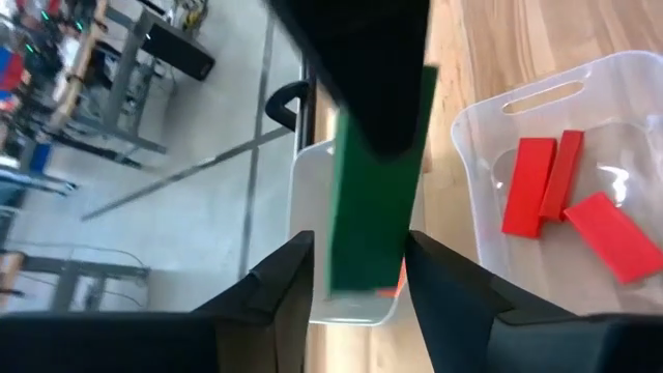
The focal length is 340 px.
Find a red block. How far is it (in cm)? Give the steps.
Location: (613, 236)
Opposite edges: (597, 253), (633, 222)
Size in pixels = sqrt((633 - 597)**2 + (253 - 222)**2) = 48 px
Actual size ~ 3.1 cm
Depth = focal length * actual size / size in pixels = 340 * 3.1 / 48 = 22.0 cm
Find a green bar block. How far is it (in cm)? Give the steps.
Location: (374, 188)
Opposite edges: (334, 172), (415, 186)
Size in pixels = sqrt((415 - 334)**2 + (186 - 172)**2) = 82 px
Actual size ~ 2.3 cm
Depth = focal length * actual size / size in pixels = 340 * 2.3 / 82 = 9.5 cm
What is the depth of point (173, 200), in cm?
271.7
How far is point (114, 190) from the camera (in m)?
3.53
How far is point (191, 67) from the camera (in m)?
2.93
